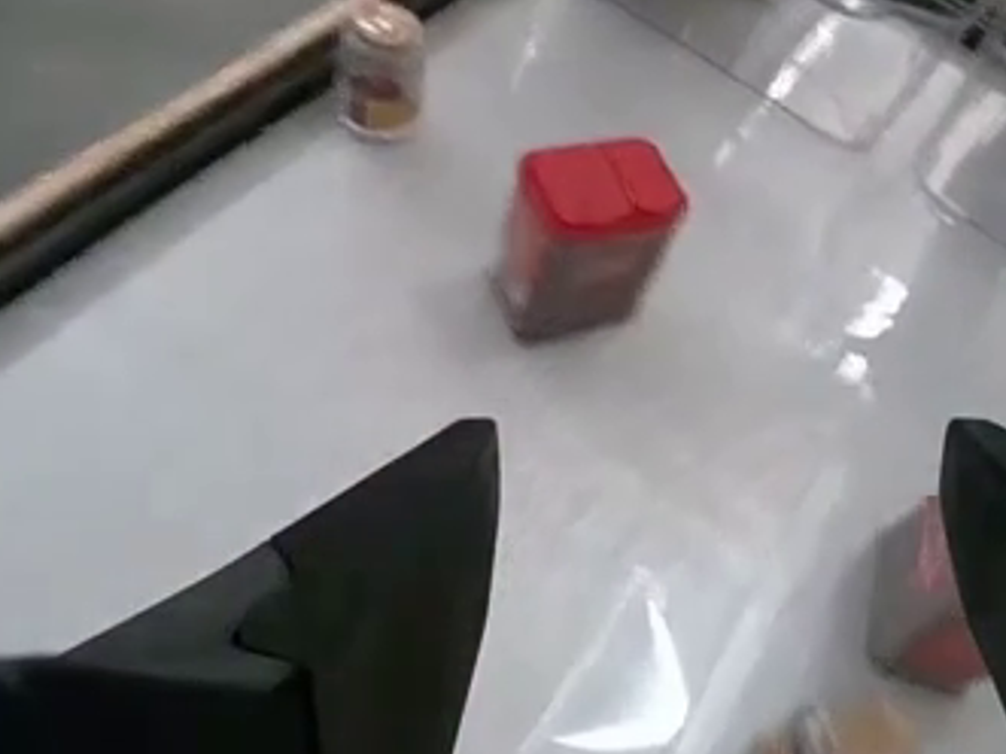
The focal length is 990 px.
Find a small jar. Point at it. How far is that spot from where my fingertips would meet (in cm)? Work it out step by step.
Where the fingertips would meet: pixel (732, 469), depth ≈ 11.0 cm
Small jar: pixel (381, 62), depth ≈ 46.1 cm
Forward = object depth - fingertip depth = 46.1 - 11.0 = 35.1 cm
Right of the fingertips ≈ -13.2 cm
Down from the fingertips ≈ -12.9 cm
Distance = sqrt(forward^2 + right^2 + down^2) = sqrt(35.1^2 + (-13.2)^2 + (-12.9)^2) = 39.7 cm
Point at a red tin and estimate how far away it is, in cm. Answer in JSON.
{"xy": [594, 226], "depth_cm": 39.4}
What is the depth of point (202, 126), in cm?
45.9
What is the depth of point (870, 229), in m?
0.554
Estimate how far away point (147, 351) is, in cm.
39.6
